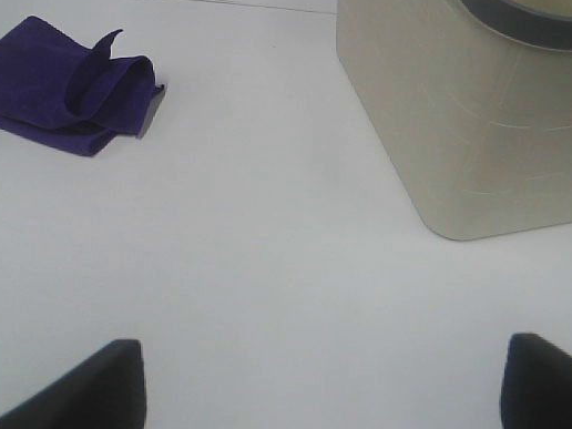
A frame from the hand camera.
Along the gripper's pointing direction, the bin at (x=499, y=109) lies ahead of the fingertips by 24.4 centimeters.
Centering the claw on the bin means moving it 11.4 centimeters right and 2.1 centimeters up.
